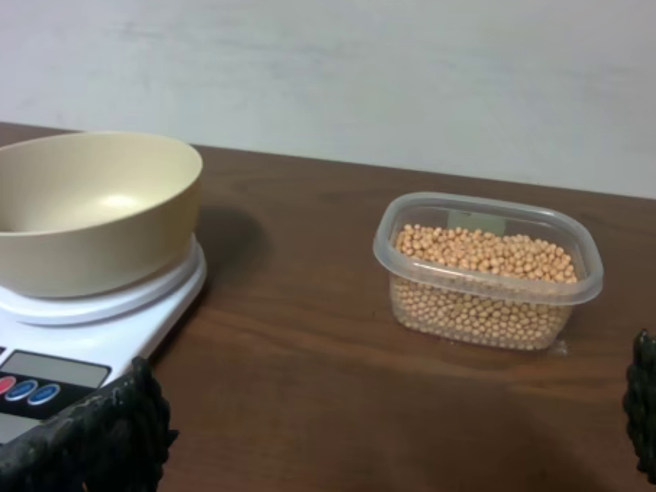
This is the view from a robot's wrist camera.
[request] Right or left: which way to slide the gripper toward the white scale at (20,352)?
[reply] left
[request] Forward distance along the gripper's pointing direction, fingertips to the white scale at (20,352)?
[reply] ~0.157 m
[request] Is the bowl at (62,211) still farther away than 0.67 m along the line the tool tip is pointing? (Y/N)
[reply] N
